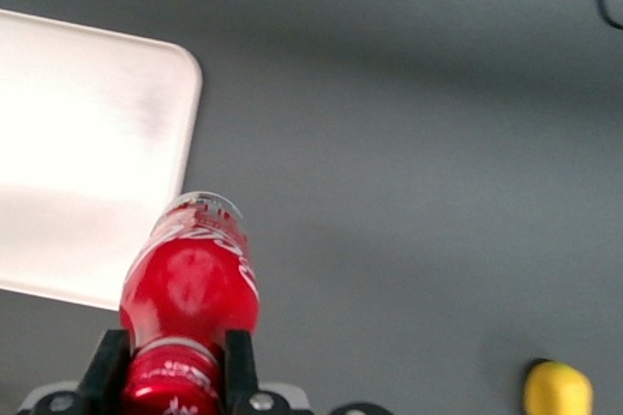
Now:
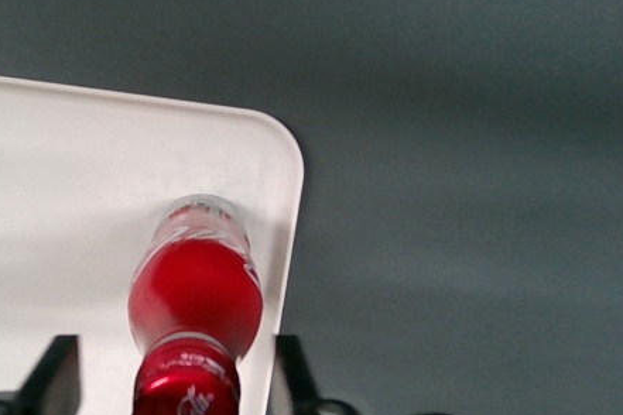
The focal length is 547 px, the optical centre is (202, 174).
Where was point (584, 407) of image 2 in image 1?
[364, 243]
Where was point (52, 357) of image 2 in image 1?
on the gripper
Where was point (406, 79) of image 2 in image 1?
[261, 35]
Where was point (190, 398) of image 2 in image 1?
moved
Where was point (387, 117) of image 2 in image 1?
[250, 57]
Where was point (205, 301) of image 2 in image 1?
moved
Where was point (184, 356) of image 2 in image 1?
moved
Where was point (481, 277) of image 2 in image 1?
[303, 157]
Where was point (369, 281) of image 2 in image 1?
[235, 155]
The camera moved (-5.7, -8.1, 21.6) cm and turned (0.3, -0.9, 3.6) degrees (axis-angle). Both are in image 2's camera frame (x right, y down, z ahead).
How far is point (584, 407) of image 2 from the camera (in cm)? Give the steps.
Match in image 1: (364, 243)
Lens distortion: small
Corrected for the turn = (364, 243) rotated by (-0.3, 0.9, -3.6) degrees = (378, 236)
Shift in x = 378 - 584 = -206 px
Pixels from centre = 378 - 202 = 176 px
Depth = (focal length * move right - pixels from centre * move ahead) / shift = (547 * (-5.7) - 176 * 21.6) / (-206) = (-3117.9 - 3801.6) / (-206) = -6919.5 / (-206) = 33.6 cm
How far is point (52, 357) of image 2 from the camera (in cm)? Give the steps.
Match in image 1: it moves with the camera, so can't triangulate
Estimated depth ≈ 13.3 cm
